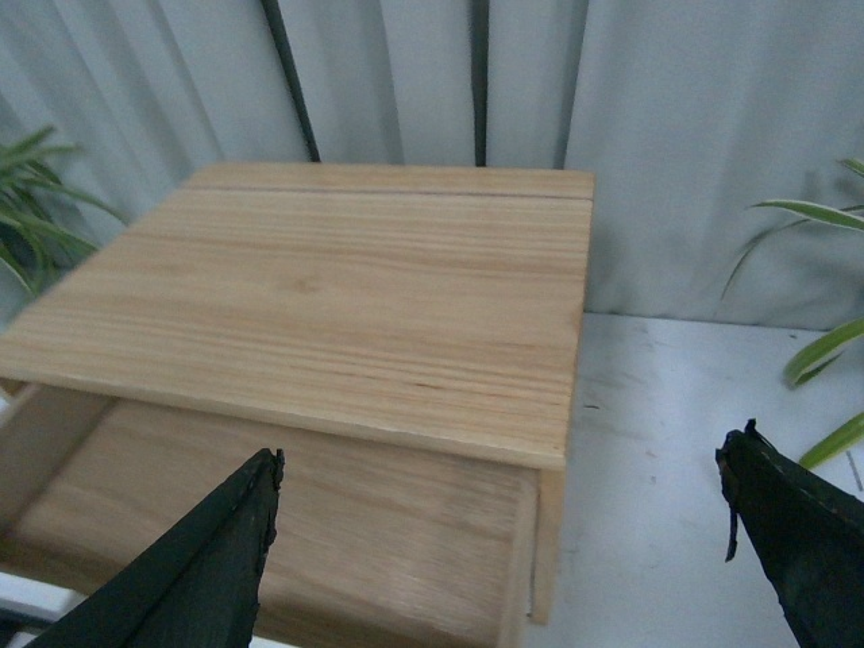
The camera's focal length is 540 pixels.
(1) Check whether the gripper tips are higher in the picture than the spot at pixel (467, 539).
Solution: Yes.
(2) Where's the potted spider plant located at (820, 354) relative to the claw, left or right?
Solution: For the potted spider plant located at (820, 354), it's right.
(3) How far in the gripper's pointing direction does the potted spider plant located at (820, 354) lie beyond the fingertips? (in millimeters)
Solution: About 266 millimeters.
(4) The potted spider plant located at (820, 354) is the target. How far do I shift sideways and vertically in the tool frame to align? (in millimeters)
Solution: To center the potted spider plant located at (820, 354) on the tool axis, the gripper moves 285 millimeters right and 148 millimeters down.
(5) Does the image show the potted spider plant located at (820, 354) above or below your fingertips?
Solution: The potted spider plant located at (820, 354) appears above the fingertips in the image.
